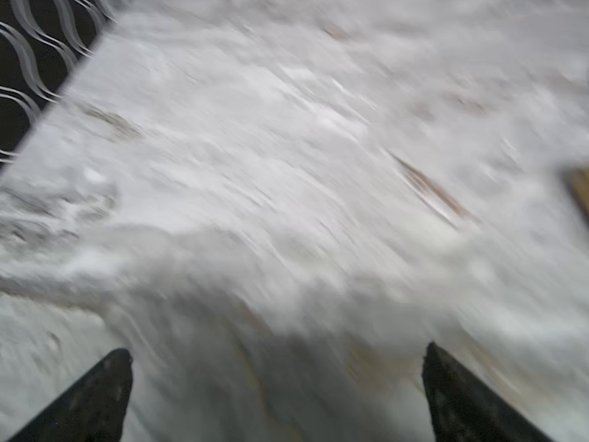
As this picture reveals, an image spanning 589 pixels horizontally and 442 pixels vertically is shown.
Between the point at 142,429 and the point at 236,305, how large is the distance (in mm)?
57

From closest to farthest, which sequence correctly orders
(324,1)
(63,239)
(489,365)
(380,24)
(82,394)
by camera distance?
(82,394) < (489,365) < (63,239) < (380,24) < (324,1)

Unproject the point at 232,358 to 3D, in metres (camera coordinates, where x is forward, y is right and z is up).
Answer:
(0.135, -0.028, -0.055)

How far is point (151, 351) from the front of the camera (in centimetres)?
13.9

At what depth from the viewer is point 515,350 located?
12.7cm

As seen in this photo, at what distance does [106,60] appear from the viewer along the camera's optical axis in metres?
0.266

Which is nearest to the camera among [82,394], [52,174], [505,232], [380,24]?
[82,394]

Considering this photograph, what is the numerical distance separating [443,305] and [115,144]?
0.736ft

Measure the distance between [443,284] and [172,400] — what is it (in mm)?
127

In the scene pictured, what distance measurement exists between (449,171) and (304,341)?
0.116 m

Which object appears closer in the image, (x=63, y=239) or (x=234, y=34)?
(x=63, y=239)

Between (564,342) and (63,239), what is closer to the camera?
(564,342)

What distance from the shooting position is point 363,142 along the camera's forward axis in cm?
18.6

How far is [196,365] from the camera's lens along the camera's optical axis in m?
0.134

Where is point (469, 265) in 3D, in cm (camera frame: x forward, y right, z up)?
(14.5, 8.0, -1.9)

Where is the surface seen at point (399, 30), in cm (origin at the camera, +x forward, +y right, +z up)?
(24.0, 8.6, 14.7)

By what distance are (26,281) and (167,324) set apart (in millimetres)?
92

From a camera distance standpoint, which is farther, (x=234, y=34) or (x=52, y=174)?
(x=234, y=34)

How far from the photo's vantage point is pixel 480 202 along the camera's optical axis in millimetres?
159

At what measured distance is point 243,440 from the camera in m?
0.121

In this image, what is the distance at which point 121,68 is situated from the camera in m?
0.256

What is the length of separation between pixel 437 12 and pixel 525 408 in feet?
0.860

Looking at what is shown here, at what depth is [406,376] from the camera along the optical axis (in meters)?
0.126
